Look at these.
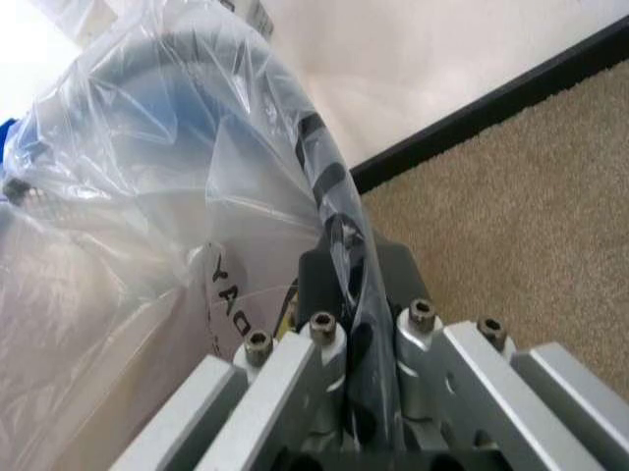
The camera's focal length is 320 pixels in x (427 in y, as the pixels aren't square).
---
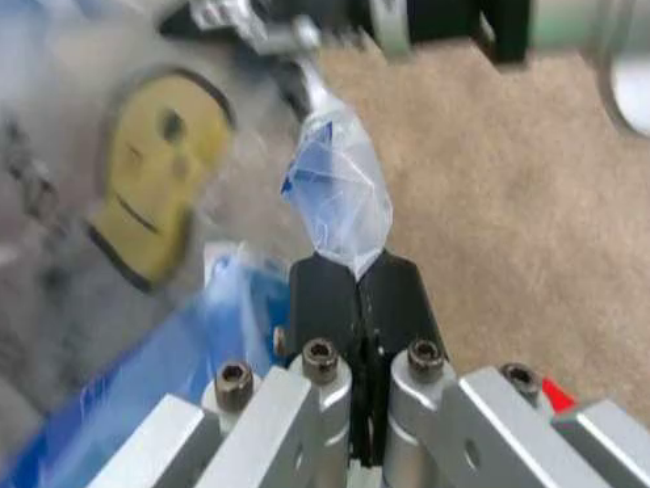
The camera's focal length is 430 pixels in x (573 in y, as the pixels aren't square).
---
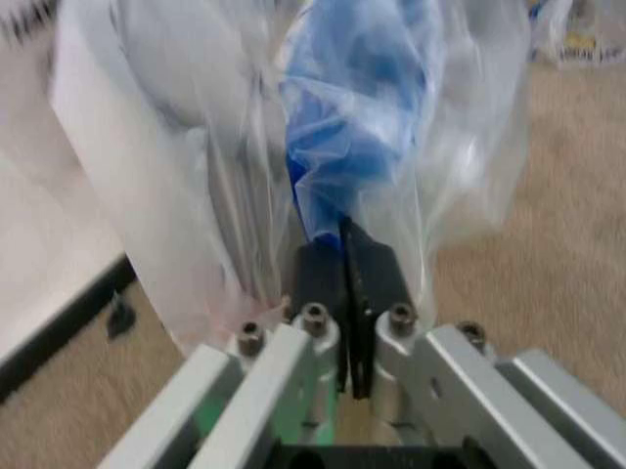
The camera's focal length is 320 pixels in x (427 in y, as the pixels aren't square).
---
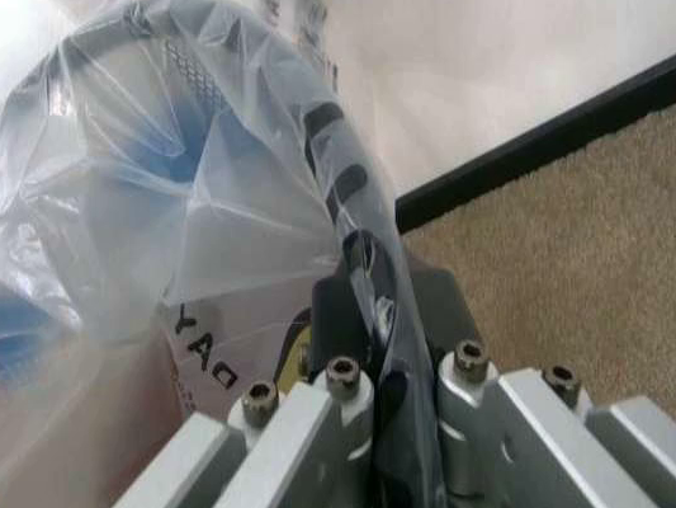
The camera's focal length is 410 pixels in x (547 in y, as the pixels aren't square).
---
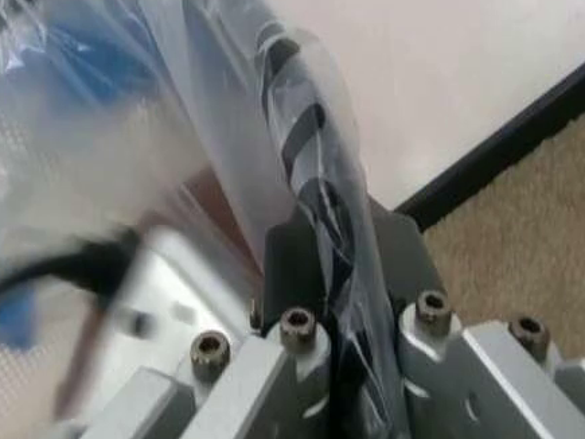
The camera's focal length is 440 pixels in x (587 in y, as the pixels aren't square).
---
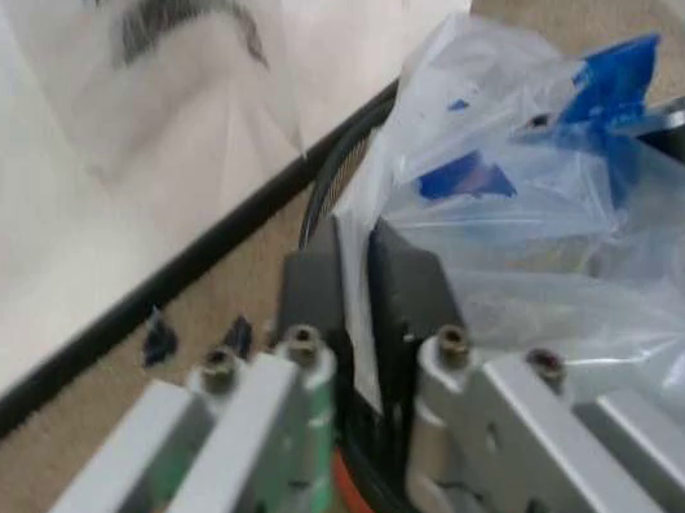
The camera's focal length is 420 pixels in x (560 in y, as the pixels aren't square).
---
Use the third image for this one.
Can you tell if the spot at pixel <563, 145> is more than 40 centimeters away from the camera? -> yep
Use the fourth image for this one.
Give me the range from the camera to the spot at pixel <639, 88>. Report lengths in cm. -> 42.9 centimeters.
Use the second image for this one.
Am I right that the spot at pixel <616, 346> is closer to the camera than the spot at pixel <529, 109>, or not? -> yep
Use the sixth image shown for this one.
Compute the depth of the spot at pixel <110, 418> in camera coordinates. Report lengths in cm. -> Somewhere near 51.1 centimeters.
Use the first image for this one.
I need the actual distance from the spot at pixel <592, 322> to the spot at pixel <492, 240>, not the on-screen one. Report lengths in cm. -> Around 12.2 centimeters, point to point.
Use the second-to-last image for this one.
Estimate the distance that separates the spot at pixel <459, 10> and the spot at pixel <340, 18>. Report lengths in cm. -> It's about 11.3 centimeters.
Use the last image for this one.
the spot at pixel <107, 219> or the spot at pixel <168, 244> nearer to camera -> Pretty sure it's the spot at pixel <107, 219>.
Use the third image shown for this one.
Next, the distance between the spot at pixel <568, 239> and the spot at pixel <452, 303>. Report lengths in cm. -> It comes to 24.4 centimeters.
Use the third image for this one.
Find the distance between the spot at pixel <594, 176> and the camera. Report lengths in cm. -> I'd estimate 61.7 centimeters.
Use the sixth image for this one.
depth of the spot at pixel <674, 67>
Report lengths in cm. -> Around 76.2 centimeters.
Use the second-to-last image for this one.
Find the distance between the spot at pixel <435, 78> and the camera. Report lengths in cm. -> Looks like 44.4 centimeters.
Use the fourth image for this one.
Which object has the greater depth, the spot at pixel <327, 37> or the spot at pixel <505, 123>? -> The spot at pixel <505, 123>, by depth.
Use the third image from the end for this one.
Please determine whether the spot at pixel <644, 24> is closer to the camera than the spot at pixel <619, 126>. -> yep
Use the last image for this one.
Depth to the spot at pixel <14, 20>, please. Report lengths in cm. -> Somewhere near 29.7 centimeters.
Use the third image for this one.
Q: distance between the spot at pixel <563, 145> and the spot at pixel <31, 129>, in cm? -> 91.1 centimeters or so.
